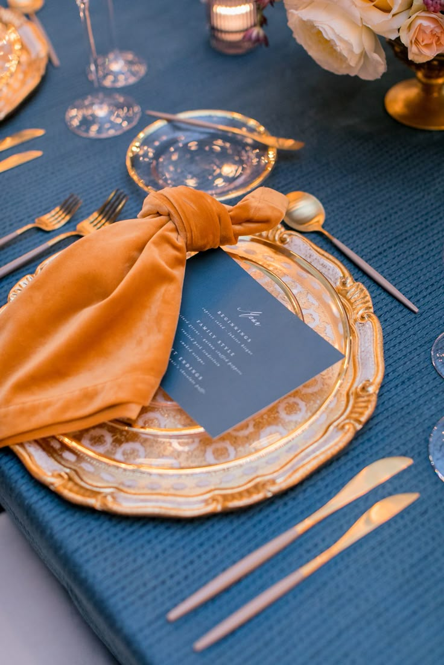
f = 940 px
Q1. camera to the gold charger plate at (251, 446) distance pls
A1. 72.7cm.

Q2. Of the clear glass plate at (201, 155) and the spot at (178, 261), which has the smaller depth?
A2. The spot at (178, 261).

Q3. Give me the range from the camera to the gold butter knife at (292, 534).
A3. 69.6cm.

Q4. What depth does the camera see the navy blue menu card at (237, 346) at?
A4. 76.6cm.

Q5. If you stretched a string from the spot at (178, 261) straight to the gold charger plate at (251, 446), how long would it be?
A5. 17.5cm.

Q6. How far is the spot at (134, 147) from me, looking through this camera?
A6. 101.3cm.

Q7. Tell me how far into the scene the spot at (85, 100) sits, measured from the camera.
A7. 109.6cm.

Q8. Estimate the camera's range to the spot at (135, 323).
A8. 76.7cm.

